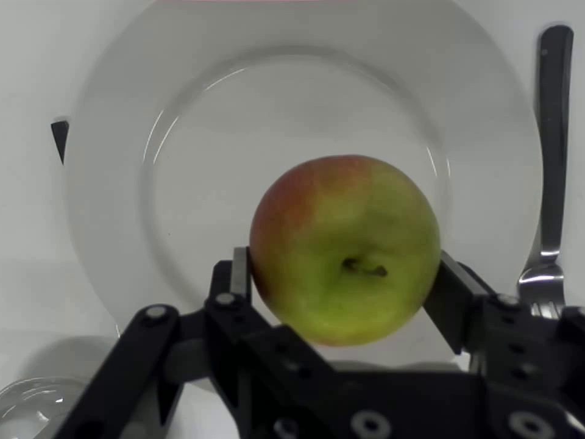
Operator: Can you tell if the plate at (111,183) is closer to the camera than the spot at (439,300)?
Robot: Nope
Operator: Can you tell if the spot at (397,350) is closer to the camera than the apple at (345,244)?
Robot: Nope
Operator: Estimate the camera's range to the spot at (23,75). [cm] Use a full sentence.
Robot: The depth of the spot at (23,75) is 23.7cm.
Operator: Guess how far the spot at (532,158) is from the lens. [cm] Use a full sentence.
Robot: Measured from the camera, the spot at (532,158) is 23.1cm away.
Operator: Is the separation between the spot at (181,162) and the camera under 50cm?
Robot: Yep
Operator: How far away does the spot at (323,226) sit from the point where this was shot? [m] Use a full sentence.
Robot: The spot at (323,226) has a depth from the camera of 0.135m.
